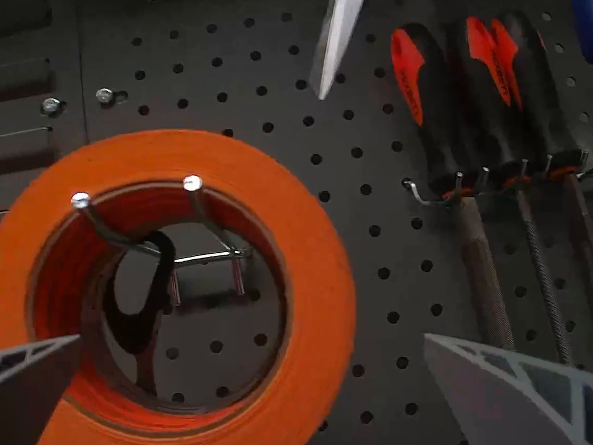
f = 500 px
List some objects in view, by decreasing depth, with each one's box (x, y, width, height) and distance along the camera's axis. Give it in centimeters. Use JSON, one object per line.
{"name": "file with red-black handle", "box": [491, 11, 92, 167], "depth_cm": 28.8}
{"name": "file with red-black handle", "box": [391, 23, 85, 175], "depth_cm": 28.3}
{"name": "file with red-black handle", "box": [447, 17, 83, 170], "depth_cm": 27.2}

